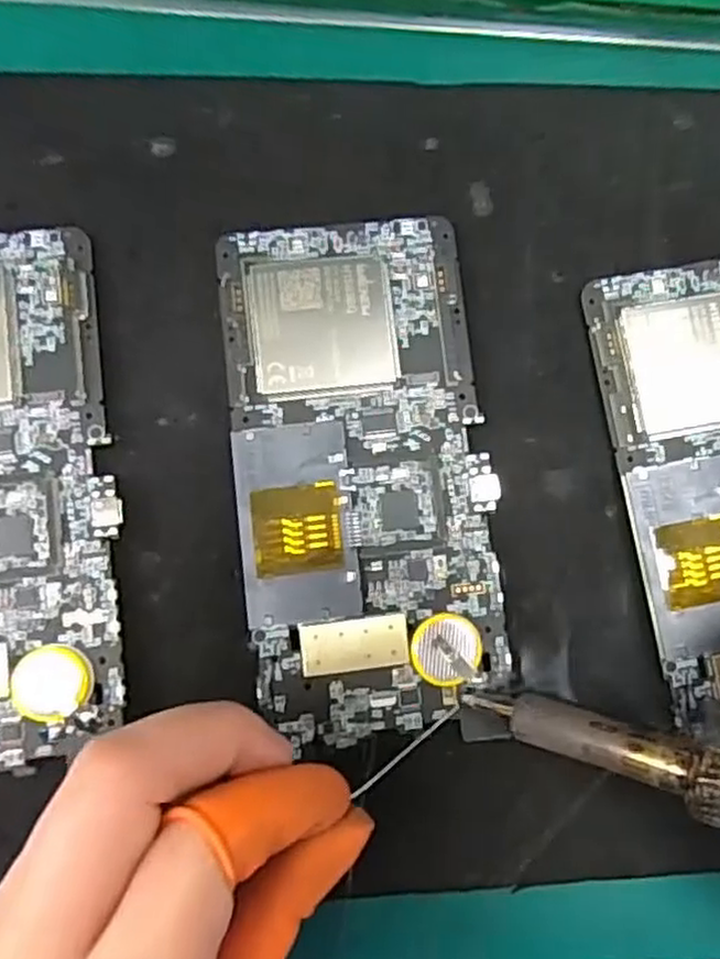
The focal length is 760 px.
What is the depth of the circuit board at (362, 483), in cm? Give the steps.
Opposite edges: (342, 225), (383, 734)
Actual span ~ 15.1 cm
Span in pixels = sqrt((383 - 342)**2 + (734 - 225)**2) = 511 px
Depth = focal length * actual span / span in pixels = 760 * 15.1 / 511 = 22.5 cm
